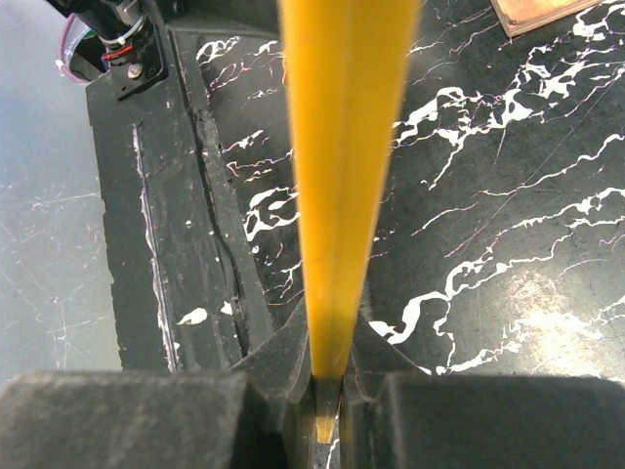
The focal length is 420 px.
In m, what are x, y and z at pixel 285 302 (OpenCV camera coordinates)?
(-0.021, 0.055, 0.343)

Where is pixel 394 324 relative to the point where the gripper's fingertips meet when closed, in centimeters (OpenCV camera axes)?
(5.4, 4.5, 15.6)

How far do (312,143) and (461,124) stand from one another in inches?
12.47

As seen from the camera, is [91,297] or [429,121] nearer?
[429,121]

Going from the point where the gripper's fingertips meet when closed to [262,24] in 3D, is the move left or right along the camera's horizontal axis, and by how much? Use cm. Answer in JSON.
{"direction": "left", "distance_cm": 3.0}

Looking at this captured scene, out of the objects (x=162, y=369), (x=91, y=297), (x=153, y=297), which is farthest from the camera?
(x=91, y=297)

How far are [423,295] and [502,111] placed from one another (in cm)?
15.5

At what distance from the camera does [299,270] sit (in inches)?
13.68

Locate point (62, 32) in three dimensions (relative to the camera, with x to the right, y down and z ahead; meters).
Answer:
(-0.340, -0.274, 0.589)

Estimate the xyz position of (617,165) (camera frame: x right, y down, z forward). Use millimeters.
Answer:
(209, -47, 278)

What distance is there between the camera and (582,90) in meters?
0.30

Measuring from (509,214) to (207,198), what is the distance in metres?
0.27

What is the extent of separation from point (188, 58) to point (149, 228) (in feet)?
0.65

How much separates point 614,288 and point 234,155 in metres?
0.33

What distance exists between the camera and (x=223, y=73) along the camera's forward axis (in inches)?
17.65

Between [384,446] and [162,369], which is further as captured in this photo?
[162,369]

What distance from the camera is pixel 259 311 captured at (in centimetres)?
35.3

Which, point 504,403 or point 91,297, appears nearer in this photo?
point 504,403

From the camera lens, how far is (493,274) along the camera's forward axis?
0.29m

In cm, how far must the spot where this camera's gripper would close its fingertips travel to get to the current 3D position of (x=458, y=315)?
17.4

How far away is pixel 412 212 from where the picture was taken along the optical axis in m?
0.32

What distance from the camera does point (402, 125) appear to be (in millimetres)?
350

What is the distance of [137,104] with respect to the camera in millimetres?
485

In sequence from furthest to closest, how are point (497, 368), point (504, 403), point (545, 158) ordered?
point (545, 158), point (497, 368), point (504, 403)

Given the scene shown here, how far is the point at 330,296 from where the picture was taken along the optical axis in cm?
6.7

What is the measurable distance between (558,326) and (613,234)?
0.07 metres

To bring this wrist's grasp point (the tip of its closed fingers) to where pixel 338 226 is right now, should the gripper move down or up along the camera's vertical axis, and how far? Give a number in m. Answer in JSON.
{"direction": "up", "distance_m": 0.022}
